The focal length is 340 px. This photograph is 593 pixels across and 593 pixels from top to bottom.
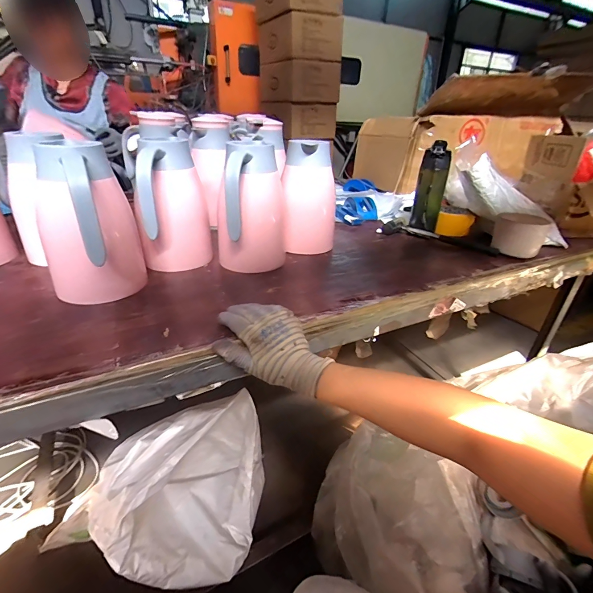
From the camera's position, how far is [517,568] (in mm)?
707

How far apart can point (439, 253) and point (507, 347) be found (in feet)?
4.30

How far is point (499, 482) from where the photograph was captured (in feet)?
1.01

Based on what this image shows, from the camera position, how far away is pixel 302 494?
1025 millimetres

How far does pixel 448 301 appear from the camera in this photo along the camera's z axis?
2.140 ft

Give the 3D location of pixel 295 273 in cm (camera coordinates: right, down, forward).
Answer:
(-0.1, -4.5, 67.3)

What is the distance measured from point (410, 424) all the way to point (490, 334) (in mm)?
1652

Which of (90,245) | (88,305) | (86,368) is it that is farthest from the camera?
(88,305)

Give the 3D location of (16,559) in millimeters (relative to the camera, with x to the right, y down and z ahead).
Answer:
(-642, 603, 779)

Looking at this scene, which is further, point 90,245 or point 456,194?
point 456,194

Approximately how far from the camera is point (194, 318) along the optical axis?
0.51 meters

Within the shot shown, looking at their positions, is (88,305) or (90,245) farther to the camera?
(88,305)

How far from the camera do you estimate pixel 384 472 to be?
0.76m

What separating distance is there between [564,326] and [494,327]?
437mm

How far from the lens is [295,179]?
69.6 centimetres

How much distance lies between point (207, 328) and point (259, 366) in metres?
0.10

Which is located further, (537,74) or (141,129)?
(537,74)

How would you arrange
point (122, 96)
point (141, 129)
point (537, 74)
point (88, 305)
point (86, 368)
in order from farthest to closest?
point (122, 96)
point (537, 74)
point (141, 129)
point (88, 305)
point (86, 368)

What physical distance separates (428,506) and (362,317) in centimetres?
48.4

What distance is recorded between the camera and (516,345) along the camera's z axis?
1.81 meters

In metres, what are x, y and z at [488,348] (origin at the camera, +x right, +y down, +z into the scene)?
(0.996, 0.269, 1.764)

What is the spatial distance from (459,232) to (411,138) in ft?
1.27

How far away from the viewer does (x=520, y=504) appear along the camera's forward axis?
29.2 cm
